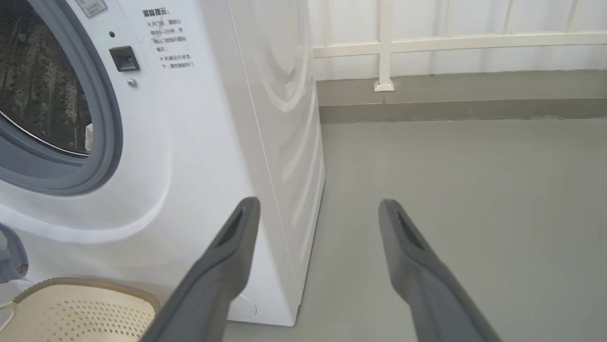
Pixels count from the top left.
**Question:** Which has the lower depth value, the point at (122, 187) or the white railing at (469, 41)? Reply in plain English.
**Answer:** The point at (122, 187), by the look of it.

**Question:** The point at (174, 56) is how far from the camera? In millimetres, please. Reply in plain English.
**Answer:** 239 millimetres or so.

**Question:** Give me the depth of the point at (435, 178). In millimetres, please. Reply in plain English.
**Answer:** It's about 760 millimetres away.

